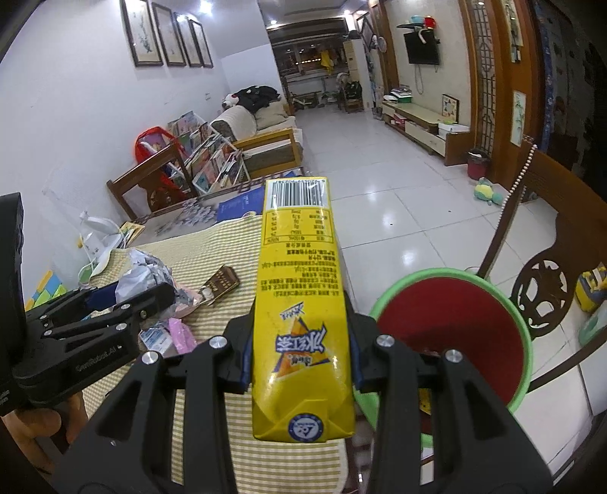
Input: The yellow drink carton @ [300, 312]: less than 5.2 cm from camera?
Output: no
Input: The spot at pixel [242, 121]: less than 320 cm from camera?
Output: yes
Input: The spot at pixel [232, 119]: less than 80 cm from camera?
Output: no
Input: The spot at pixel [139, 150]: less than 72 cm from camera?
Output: no
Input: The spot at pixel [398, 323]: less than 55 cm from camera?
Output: yes
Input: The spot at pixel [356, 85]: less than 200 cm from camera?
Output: no
